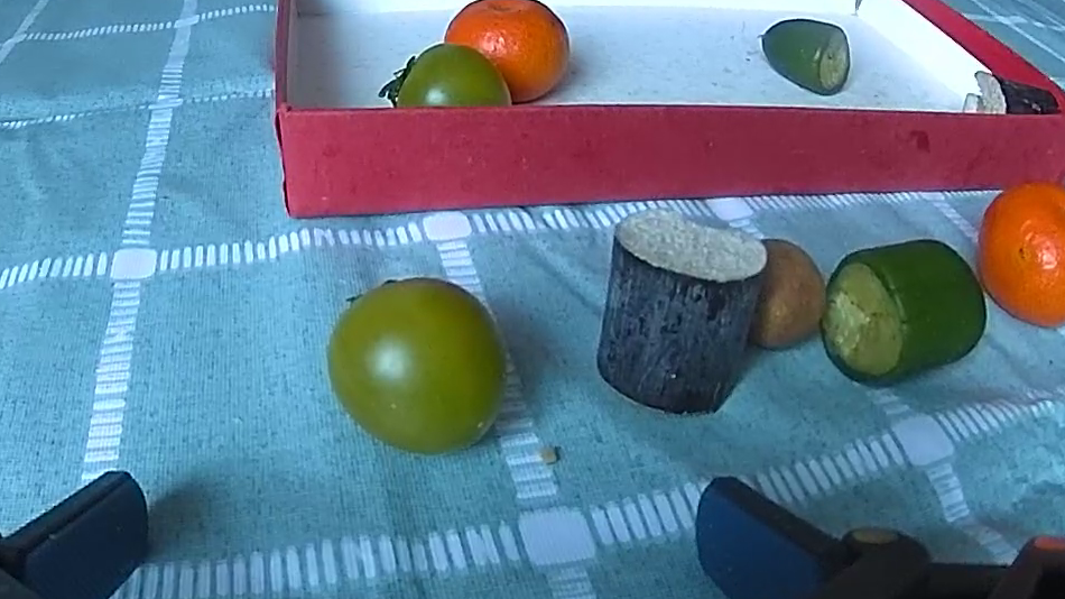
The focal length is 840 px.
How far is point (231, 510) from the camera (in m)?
0.158
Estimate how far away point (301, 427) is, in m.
0.176
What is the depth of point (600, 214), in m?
0.247
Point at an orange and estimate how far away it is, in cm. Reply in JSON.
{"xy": [512, 30], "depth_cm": 27.9}
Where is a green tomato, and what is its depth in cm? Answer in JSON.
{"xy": [419, 349], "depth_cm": 15.5}
